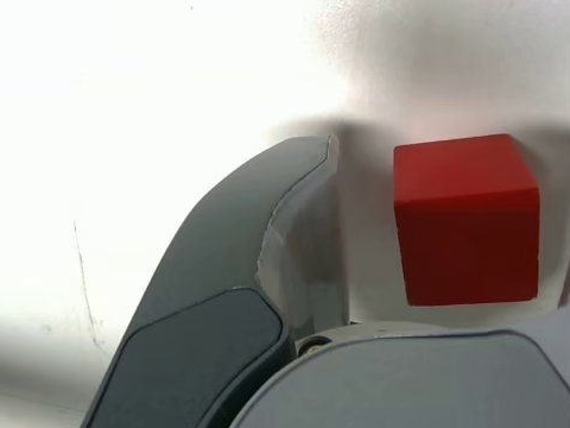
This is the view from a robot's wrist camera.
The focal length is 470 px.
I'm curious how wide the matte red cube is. Something like 3.7 centimetres.
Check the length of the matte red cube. Approximately 5.3 centimetres.
